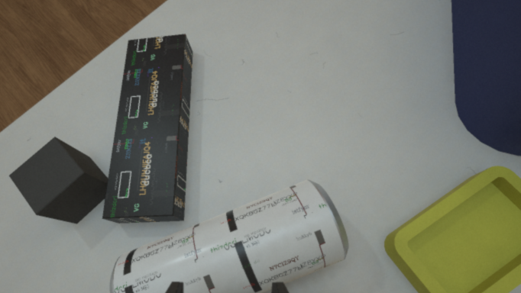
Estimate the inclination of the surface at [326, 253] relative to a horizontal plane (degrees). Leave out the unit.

48

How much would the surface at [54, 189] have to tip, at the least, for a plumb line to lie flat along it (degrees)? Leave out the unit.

90

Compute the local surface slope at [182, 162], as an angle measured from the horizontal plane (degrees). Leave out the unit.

90

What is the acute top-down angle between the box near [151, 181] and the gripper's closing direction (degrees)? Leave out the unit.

89

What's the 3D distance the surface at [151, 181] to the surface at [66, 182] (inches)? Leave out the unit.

2.2

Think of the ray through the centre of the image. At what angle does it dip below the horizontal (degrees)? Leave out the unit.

66

